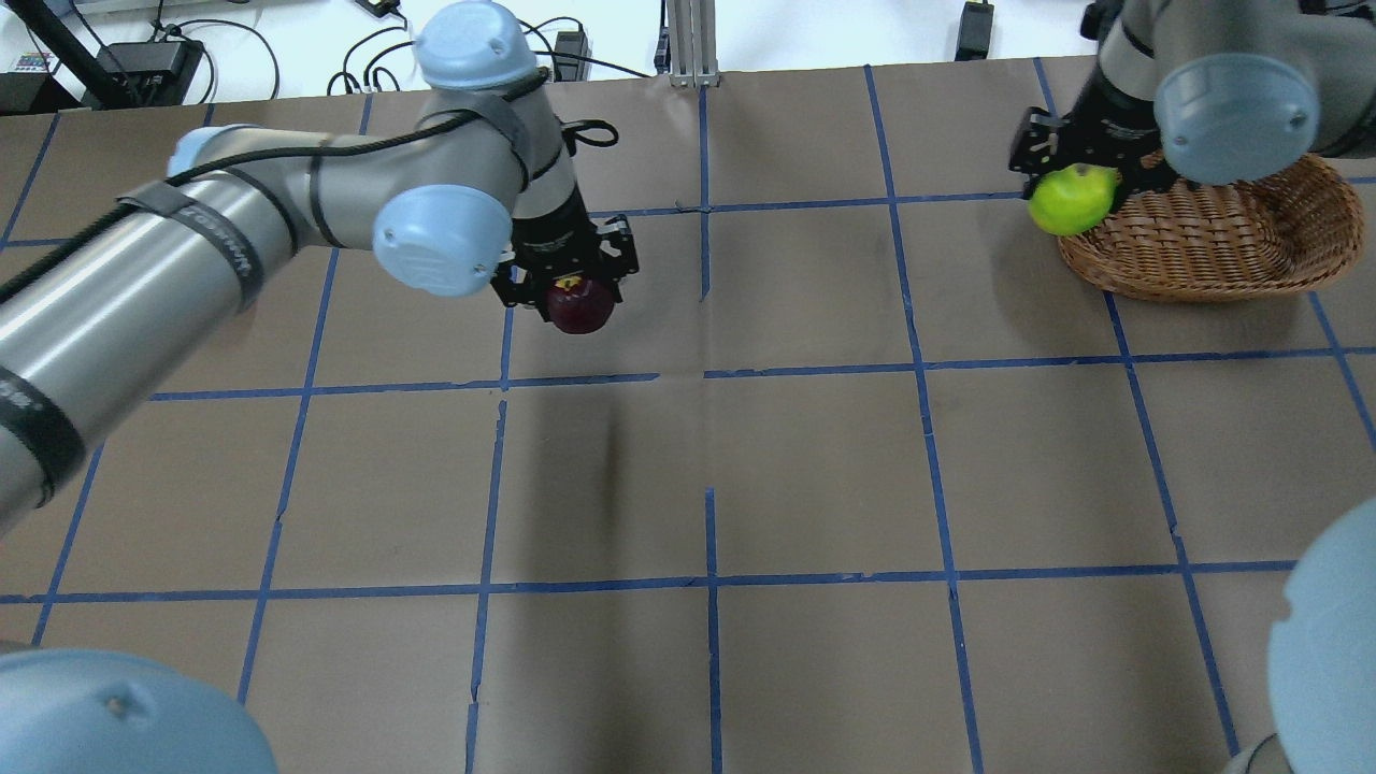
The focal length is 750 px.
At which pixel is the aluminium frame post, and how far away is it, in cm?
(692, 24), 97.4 cm
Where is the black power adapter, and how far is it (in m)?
(976, 24), 1.169 m
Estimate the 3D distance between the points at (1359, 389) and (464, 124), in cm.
96.9
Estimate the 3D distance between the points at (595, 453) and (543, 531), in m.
0.103
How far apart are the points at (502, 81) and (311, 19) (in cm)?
105.0
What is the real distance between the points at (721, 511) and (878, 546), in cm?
17.0
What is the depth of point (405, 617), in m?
0.787
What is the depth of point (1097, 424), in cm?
83.3
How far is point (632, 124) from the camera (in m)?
1.048
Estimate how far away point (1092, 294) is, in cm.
90.1
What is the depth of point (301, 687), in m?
0.766
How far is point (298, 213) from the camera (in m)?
0.477
